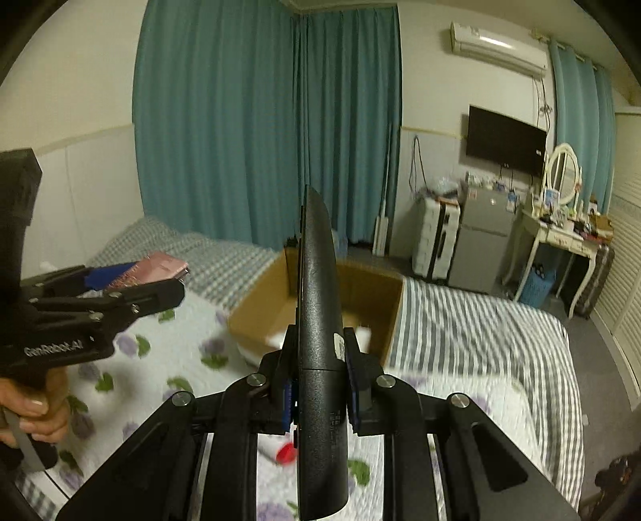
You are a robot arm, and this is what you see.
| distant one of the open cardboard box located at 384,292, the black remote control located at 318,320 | open cardboard box |
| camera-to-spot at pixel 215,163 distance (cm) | 126 |
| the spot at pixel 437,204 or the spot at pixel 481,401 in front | spot at pixel 481,401 |
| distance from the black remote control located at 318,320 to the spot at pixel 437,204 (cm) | 166 |
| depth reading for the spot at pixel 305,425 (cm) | 7 |
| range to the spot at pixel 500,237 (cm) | 142 |
